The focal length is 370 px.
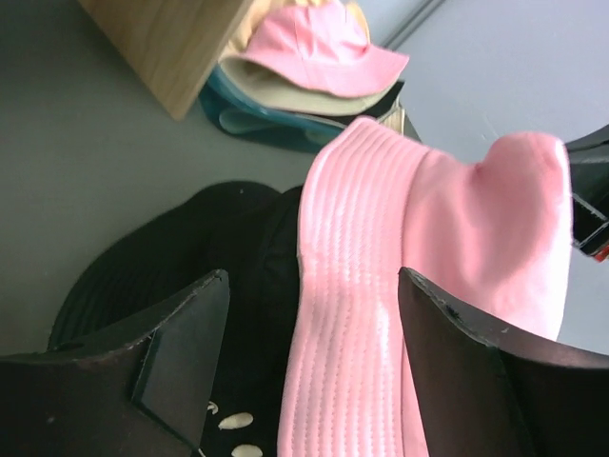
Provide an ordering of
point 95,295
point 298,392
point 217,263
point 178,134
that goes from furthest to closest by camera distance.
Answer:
point 178,134, point 95,295, point 217,263, point 298,392

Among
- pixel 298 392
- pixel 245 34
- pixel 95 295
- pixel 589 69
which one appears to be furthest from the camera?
pixel 589 69

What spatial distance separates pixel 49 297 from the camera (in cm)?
30.1

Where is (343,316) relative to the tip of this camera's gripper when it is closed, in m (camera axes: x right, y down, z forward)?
(0.015, 0.022, 0.025)

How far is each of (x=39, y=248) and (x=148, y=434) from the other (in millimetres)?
303

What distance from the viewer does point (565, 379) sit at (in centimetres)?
4.9

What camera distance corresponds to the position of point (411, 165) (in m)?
0.224

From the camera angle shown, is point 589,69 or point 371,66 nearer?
point 371,66

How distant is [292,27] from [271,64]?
101 mm

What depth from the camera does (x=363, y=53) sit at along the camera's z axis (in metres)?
0.593

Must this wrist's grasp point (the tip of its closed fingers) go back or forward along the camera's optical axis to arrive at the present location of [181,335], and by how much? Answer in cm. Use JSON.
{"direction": "back", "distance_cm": 5.1}

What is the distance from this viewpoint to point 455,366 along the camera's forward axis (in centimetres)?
8.8

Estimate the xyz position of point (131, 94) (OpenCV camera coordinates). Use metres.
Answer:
(-0.211, -0.159, 0.437)

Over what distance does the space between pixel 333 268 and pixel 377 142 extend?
3.82 inches

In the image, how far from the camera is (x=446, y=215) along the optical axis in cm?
19.5

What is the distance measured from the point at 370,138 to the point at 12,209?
30.3 cm

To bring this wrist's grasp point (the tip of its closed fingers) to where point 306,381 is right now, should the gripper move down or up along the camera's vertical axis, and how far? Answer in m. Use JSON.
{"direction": "down", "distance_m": 0.048}

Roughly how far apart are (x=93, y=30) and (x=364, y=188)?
43.1 centimetres

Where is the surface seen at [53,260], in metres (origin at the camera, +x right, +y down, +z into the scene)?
(-0.218, 0.027, 0.314)

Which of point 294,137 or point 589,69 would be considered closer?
point 294,137

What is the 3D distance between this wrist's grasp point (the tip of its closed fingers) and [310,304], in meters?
0.027

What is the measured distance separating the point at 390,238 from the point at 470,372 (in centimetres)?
12.1

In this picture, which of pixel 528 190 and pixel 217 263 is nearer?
pixel 528 190

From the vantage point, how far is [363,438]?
0.160 meters

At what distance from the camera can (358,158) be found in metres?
0.223

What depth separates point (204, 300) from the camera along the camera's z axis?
4.63 inches

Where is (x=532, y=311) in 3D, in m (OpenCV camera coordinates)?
(0.096, 0.036, 0.158)
